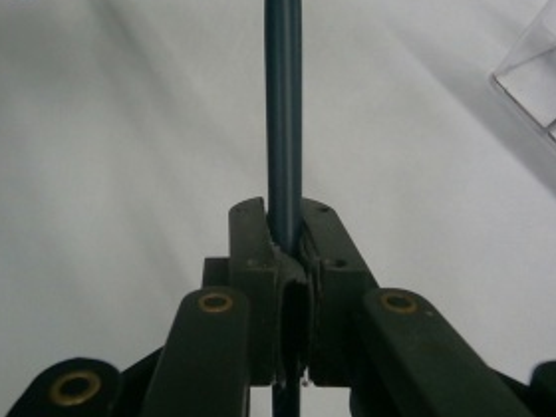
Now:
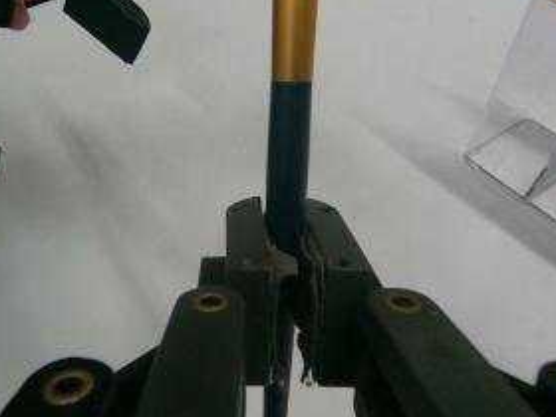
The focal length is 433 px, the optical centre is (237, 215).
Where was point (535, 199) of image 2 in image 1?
[555, 132]
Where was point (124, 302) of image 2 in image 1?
[105, 184]
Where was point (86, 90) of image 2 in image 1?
out of view
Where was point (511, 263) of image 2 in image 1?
[519, 194]
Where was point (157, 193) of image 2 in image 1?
[151, 70]
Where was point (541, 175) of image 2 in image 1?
out of view
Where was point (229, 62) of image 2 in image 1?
out of view
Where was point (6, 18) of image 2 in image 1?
moved
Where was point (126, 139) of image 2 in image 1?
[117, 3]
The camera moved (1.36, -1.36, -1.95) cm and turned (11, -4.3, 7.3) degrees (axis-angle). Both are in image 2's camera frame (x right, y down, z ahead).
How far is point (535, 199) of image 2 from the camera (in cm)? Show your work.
Same point in image 1: (555, 132)
Lens distortion: small
Without the rotation = (555, 132) rotated by (-11, 4.3, -7.3) degrees = (589, 171)
Disparity in x = 589 - 535 = 54 px
Pixels from centre = 589 - 237 = 352 px
Depth = (focal length * move right - pixels from centre * move ahead) / disparity = (433 * 1.36 - 352 * (-1.95)) / 54 = (588.88 - (-686.4)) / 54 = 1275.28 / 54 = 23.6 cm
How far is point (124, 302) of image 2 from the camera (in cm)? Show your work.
Same point in image 1: (105, 184)
Lens distortion: small
Without the rotation = (105, 184) rotated by (-11, 4.3, -7.3) degrees = (141, 282)
Disparity in y = 282 - 302 = -20 px
Pixels from centre = 282 - 215 = 67 px
Depth = (focal length * move down - pixels from centre * move ahead) / disparity = (433 * (-1.36) - 67 * (-1.95)) / (-20) = (-588.88 - (-130.65)) / (-20) = -458.23 / (-20) = 22.9 cm
